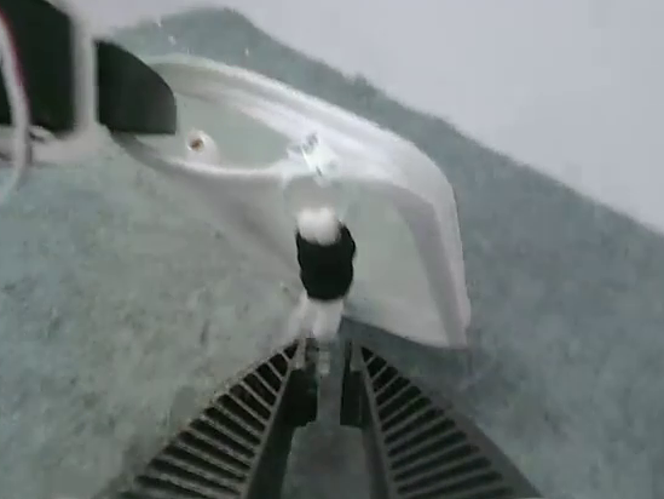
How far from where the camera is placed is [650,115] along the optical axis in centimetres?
40.4

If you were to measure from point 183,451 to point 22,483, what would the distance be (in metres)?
0.242

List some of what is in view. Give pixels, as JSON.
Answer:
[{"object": "round black bead", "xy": [324, 258]}]

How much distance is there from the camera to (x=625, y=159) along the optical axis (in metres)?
0.434

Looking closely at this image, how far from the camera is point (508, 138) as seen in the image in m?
0.495

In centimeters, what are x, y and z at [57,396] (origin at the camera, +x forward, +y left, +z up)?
(30.8, 14.9, -8.0)

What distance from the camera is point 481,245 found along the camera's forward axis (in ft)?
1.312

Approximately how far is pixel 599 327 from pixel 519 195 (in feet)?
0.452

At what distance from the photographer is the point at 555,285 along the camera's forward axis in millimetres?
375

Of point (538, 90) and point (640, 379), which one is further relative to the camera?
point (538, 90)

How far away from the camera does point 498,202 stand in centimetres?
43.8

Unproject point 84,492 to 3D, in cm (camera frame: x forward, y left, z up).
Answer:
(27.5, 12.0, -11.8)

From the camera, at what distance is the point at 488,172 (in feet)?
1.530

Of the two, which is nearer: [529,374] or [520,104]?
[529,374]

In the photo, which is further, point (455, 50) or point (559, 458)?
point (455, 50)

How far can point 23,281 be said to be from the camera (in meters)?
0.362

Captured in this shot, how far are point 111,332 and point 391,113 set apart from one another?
324 mm

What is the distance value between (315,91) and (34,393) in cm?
36.6
